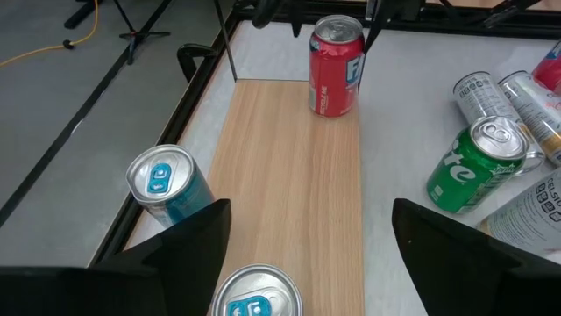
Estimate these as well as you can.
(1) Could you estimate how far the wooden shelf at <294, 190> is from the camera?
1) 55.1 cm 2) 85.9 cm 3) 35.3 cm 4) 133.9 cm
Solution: 3
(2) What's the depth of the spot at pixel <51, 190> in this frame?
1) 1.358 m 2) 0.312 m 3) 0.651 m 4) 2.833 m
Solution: 1
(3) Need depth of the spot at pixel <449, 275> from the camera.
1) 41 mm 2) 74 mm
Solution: 2
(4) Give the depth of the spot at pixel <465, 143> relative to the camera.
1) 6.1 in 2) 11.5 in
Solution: 2
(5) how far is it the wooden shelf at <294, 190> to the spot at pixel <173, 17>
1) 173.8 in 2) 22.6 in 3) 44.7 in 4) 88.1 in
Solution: 4
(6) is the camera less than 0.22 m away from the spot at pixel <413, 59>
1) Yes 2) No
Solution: 2
